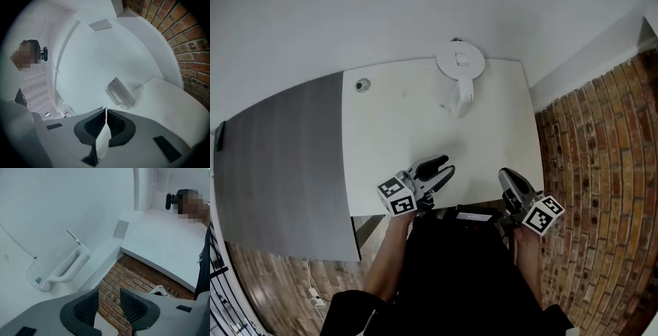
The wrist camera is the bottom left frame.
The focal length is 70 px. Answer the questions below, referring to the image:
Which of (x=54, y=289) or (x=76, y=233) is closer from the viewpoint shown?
(x=54, y=289)

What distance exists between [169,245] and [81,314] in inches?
39.80

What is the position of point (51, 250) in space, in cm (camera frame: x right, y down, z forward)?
(-34.0, -1.3, 36.6)

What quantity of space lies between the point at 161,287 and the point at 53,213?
0.63 m

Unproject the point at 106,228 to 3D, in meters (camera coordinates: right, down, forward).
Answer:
(0.012, -0.245, 0.669)

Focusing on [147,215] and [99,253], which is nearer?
[99,253]

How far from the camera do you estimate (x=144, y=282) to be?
58.2 centimetres

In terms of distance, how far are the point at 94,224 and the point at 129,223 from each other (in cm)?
40.7

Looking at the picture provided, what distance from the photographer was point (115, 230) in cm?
79.9

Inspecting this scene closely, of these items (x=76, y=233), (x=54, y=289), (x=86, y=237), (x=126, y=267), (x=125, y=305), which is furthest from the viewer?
(x=126, y=267)

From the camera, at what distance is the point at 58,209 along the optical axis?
0.988 ft

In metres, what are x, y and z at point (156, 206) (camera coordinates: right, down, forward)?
(1.276, -1.183, 1.229)

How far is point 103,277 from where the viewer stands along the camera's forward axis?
717 mm

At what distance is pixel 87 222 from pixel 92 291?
497 mm

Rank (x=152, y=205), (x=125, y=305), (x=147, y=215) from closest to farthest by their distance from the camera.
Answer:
(x=125, y=305) < (x=147, y=215) < (x=152, y=205)

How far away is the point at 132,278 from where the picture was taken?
2.098 ft

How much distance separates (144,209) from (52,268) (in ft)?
5.52

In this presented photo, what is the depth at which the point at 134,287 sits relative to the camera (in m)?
0.58

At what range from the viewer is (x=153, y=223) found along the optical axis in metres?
0.94

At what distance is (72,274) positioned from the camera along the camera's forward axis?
0.614 ft

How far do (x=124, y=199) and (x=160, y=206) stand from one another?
134.2cm

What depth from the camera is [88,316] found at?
7.7 cm

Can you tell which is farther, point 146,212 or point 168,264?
point 146,212
